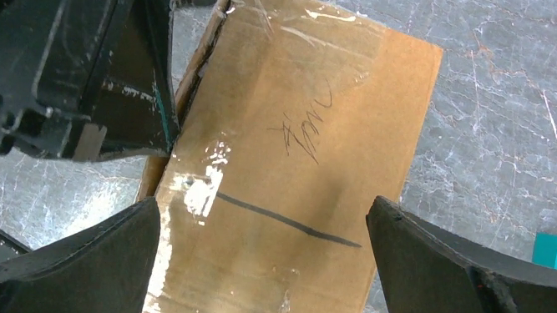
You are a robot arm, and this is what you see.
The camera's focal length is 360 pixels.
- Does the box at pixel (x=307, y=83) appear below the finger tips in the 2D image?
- No
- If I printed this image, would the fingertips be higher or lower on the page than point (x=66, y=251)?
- Higher
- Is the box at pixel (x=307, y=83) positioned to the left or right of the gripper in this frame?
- Right
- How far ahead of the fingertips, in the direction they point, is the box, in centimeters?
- Approx. 6.1 cm
